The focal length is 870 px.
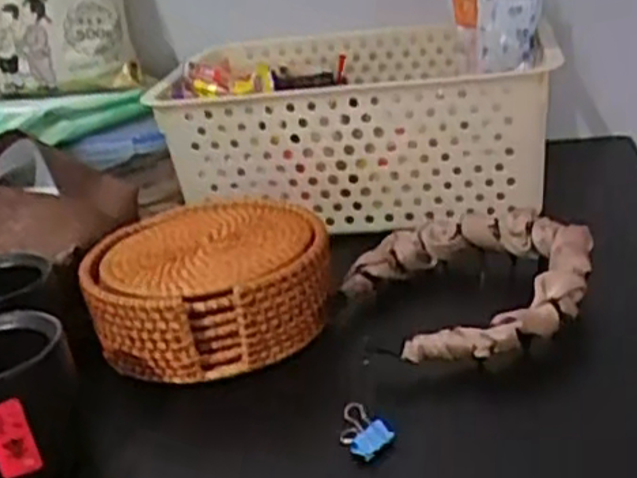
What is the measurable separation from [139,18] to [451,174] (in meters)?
0.341

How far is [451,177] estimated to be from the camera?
2.019 feet

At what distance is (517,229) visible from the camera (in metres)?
0.553

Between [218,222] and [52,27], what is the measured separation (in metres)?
0.278

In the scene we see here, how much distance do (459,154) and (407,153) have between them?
3.6 centimetres

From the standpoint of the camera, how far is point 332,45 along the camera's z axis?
764 mm

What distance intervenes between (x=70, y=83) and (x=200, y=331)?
1.146ft

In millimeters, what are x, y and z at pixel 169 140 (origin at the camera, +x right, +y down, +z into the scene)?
(-109, -72, 647)

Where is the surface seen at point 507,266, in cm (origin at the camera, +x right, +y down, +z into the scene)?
(12.1, 1.8, 55.1)

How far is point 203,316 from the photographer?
48.0cm

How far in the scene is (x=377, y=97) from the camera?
0.588 meters

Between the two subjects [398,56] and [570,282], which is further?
[398,56]

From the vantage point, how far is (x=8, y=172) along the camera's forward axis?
2.094 ft

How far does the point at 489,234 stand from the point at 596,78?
19.7cm

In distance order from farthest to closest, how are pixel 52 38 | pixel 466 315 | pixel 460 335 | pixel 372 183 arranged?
pixel 52 38 > pixel 372 183 > pixel 466 315 > pixel 460 335

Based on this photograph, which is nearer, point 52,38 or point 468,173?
point 468,173

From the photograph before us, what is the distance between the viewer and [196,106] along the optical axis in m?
0.621

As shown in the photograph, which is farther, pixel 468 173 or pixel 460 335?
pixel 468 173

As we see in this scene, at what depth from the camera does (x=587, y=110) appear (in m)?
0.718

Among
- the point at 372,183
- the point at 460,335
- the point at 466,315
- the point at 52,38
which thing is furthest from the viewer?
the point at 52,38

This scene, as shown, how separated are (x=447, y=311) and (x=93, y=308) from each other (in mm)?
218

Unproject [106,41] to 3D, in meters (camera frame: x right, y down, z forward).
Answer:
(-0.178, -0.166, 0.744)

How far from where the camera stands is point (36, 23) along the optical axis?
0.730 meters
